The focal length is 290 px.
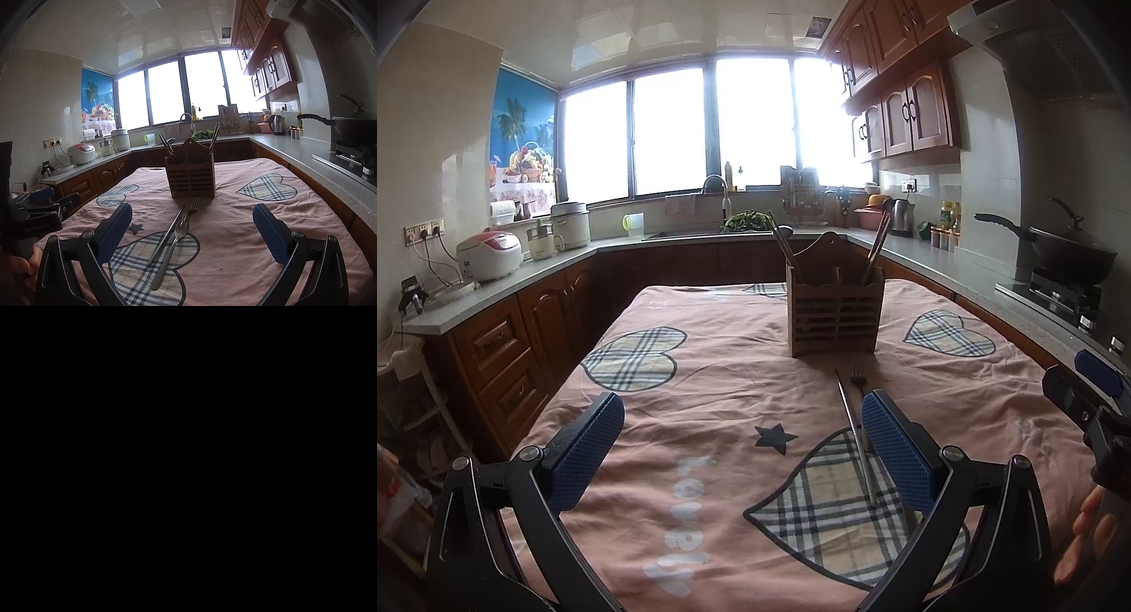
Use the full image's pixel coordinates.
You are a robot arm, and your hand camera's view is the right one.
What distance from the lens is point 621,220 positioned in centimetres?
199.4

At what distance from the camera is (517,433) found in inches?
30.52

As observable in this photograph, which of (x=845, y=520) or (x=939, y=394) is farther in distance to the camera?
(x=939, y=394)

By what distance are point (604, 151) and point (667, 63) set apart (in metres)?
0.917

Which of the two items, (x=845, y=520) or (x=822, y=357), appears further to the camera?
(x=822, y=357)

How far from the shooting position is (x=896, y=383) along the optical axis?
1.140 feet

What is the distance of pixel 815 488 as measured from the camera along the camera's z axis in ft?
0.714

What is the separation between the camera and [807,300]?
41.1 centimetres

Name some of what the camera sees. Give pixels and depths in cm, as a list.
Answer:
- chopstick (855, 436): 26.8 cm
- wooden slatted utensil holder (835, 313): 41.4 cm

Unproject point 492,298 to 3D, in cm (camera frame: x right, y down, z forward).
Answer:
(-85.0, -3.5, 73.0)

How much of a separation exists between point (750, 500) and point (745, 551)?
0.052 meters

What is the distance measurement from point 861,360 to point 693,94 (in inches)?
92.52

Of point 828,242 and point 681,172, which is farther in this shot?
point 681,172

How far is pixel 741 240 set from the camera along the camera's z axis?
1.496 meters

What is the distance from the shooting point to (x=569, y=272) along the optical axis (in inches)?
49.19

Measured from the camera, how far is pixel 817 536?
0.170 meters

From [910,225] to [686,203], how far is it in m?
1.483

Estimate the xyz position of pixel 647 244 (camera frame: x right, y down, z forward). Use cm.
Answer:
(-50.0, -34.7, 150.2)
